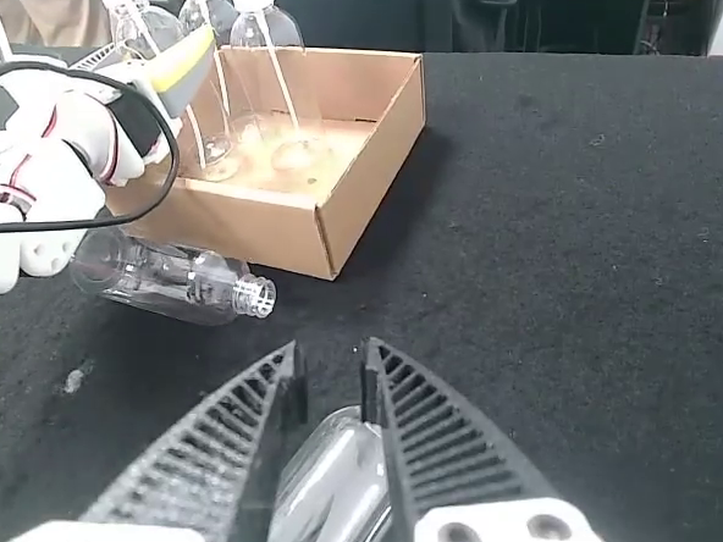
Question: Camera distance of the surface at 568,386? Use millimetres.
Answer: Around 220mm.

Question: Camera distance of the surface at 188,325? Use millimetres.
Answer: Around 273mm.

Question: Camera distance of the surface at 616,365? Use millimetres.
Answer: Around 222mm.

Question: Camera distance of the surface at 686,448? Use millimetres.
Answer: Around 197mm.

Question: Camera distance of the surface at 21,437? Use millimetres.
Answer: Around 244mm.

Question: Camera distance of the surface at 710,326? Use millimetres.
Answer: Around 228mm.

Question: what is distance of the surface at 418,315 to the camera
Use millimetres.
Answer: Around 254mm.

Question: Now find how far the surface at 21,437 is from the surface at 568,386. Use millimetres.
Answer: Around 236mm.

